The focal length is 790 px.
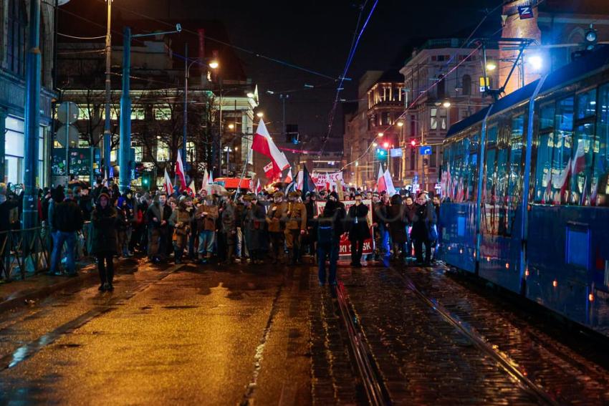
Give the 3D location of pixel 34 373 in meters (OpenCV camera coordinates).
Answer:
(-2.64, 1.66, 7.73)

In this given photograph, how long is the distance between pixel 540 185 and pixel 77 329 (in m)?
6.49

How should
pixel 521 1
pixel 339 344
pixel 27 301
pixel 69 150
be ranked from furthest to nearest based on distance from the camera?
pixel 521 1 → pixel 69 150 → pixel 27 301 → pixel 339 344

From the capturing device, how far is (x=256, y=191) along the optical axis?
123 ft

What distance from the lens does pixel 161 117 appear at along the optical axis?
228 ft

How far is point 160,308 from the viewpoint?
491 inches

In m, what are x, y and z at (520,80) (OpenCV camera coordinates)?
(12.77, -7.24, 46.91)

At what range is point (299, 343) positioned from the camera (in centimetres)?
941

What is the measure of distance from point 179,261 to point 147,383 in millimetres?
14550

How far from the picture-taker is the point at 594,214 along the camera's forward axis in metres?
8.66

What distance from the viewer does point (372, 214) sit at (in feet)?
75.6

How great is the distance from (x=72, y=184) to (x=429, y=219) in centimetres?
908

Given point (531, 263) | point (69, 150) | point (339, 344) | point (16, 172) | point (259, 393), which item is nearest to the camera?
point (259, 393)

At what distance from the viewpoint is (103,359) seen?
329 inches

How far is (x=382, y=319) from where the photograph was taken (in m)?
11.4

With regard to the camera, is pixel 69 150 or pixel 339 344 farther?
pixel 69 150

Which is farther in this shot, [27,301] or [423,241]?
[423,241]

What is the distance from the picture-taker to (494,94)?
19.0 metres

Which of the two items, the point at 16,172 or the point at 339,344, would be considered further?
the point at 16,172

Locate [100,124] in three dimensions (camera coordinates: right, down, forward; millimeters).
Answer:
(-16986, -6567, 66125)

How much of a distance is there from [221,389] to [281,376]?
77 cm

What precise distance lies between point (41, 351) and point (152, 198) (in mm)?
14452

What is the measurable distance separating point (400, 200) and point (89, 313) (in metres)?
12.0
